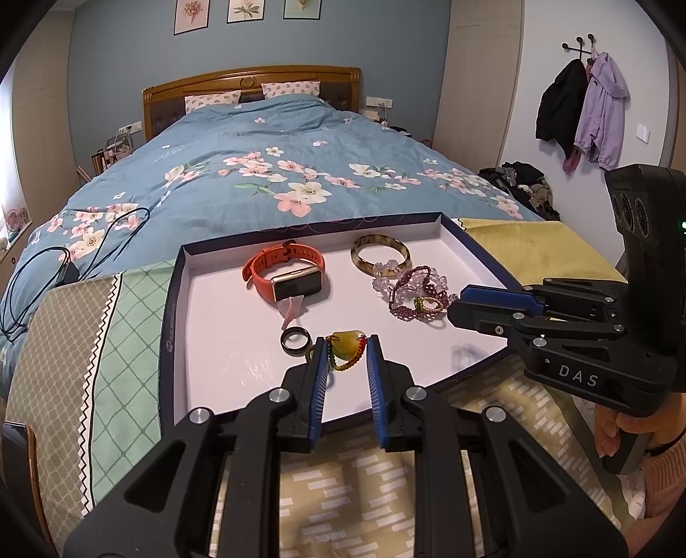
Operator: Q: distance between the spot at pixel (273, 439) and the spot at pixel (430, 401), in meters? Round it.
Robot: 0.05 meters
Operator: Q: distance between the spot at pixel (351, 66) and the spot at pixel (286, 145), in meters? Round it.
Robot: 1.58 meters
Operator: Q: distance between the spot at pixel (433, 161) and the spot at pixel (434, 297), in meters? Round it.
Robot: 0.92 meters
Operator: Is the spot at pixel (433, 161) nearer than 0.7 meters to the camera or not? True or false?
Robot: false
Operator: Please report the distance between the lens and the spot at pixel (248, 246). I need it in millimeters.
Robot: 244 millimeters
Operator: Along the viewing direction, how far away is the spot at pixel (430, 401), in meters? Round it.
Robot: 0.07 meters
